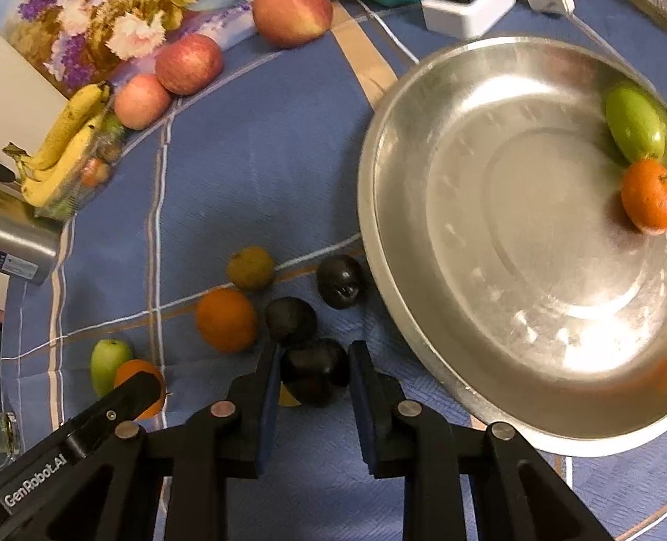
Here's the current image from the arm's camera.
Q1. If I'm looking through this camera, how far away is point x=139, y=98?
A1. 269 millimeters

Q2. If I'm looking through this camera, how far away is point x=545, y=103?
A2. 150 millimeters

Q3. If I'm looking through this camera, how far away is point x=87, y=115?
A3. 262 millimeters

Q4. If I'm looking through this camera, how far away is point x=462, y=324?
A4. 135 millimeters

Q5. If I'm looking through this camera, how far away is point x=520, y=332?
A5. 128 millimeters

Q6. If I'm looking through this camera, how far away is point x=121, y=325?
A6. 222 millimeters

